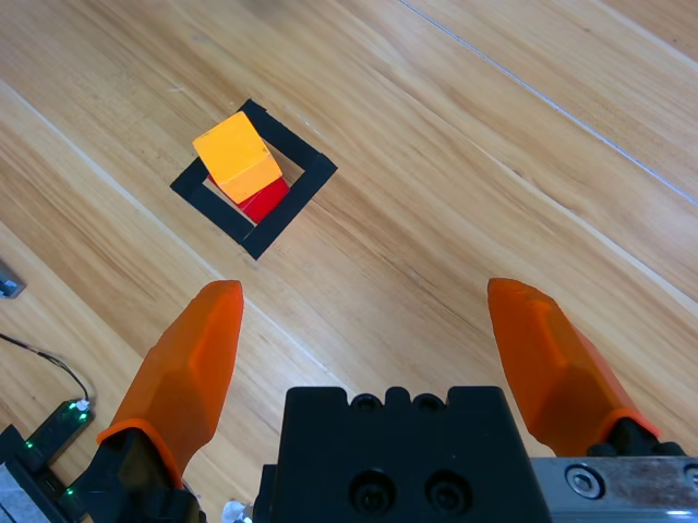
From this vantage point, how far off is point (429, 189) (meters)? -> about 0.347 m
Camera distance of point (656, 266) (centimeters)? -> about 32.6 cm
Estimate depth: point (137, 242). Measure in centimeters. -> about 35.6 cm
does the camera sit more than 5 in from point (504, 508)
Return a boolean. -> false
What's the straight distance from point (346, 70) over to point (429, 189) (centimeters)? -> about 12.8 cm
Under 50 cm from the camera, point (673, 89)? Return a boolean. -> true
